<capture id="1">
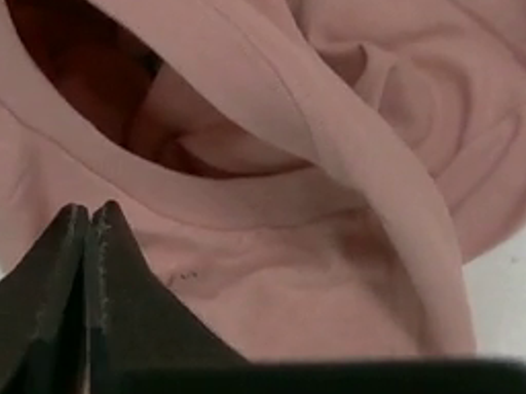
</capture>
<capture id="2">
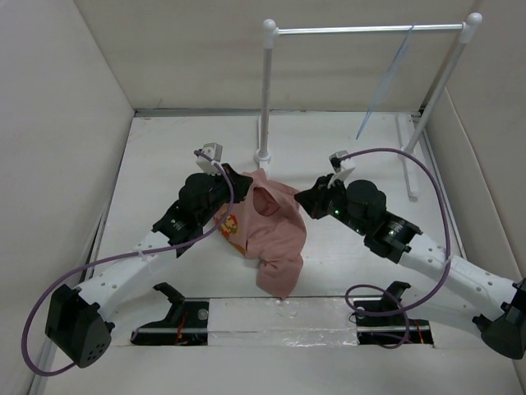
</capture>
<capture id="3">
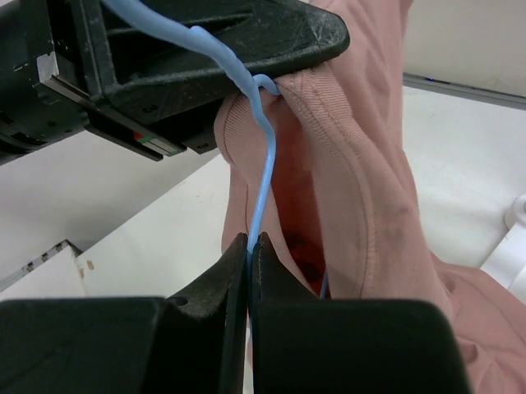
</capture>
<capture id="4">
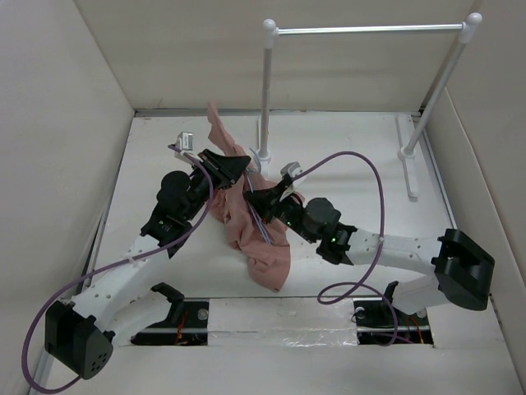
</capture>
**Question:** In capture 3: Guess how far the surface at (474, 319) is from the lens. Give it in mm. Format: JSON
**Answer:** {"answer_mm": 290}

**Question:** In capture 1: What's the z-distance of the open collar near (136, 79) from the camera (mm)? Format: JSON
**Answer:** {"answer_mm": 383}

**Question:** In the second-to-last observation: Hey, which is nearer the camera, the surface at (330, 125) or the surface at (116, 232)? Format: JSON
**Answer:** {"answer": "surface at (330, 125)"}

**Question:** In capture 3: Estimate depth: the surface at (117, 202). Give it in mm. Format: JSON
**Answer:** {"answer_mm": 665}

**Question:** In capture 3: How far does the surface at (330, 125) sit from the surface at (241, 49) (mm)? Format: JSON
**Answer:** {"answer_mm": 42}

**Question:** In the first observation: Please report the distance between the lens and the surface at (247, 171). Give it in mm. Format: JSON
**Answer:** {"answer_mm": 364}

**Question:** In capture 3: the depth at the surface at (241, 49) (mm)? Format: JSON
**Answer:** {"answer_mm": 115}

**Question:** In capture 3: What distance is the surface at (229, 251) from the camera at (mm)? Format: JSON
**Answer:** {"answer_mm": 120}

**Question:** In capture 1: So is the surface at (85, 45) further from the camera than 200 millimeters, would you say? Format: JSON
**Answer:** {"answer": true}

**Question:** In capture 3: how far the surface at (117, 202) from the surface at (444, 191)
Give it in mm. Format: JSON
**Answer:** {"answer_mm": 593}

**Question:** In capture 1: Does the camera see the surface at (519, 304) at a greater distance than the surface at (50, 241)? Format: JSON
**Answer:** {"answer": true}

